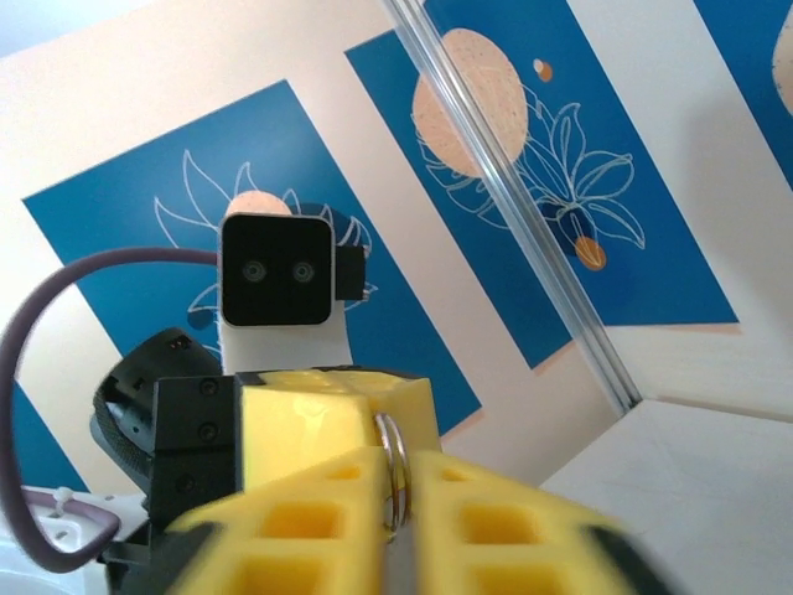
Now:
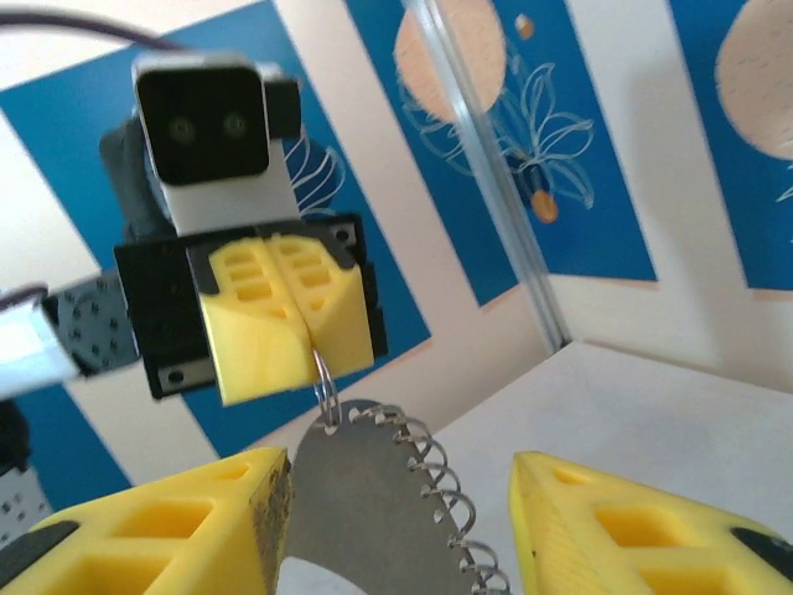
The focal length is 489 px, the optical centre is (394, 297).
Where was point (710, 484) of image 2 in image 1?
out of view
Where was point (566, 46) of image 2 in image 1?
[592, 81]
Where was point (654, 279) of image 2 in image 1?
[733, 321]
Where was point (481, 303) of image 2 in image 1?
[532, 364]
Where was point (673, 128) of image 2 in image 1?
[730, 148]
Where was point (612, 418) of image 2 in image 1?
[711, 493]
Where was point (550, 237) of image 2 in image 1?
[601, 285]
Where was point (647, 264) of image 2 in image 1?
[722, 305]
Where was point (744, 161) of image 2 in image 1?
out of view
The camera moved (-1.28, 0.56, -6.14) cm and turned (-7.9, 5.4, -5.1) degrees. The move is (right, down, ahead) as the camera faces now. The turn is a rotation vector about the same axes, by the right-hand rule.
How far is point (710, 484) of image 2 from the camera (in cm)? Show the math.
Match in image 1: out of view, so can't triangulate
Depth by eye ≈ 50.3 cm
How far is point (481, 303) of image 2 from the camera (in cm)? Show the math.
Match in image 1: (532, 364)
Lens distortion: small
Without the rotation = (532, 364) rotated by (7.9, -5.4, 5.1) degrees = (479, 305)
Parallax in x = 479 − 481 = -2 px, too small to triangulate
Depth by eye ≈ 91.7 cm
